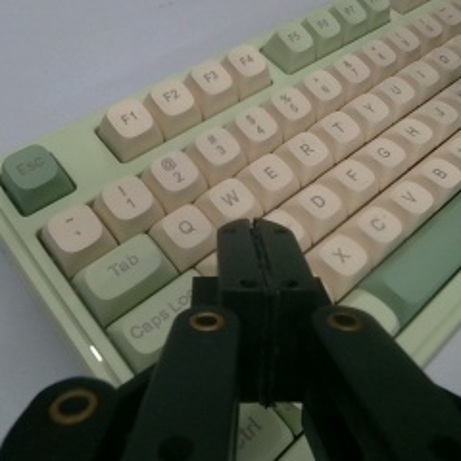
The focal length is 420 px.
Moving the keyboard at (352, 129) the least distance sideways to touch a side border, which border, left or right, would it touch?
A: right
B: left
A
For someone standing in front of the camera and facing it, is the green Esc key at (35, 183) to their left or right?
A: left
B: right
B
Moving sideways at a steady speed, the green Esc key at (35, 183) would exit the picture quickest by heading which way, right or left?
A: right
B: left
B
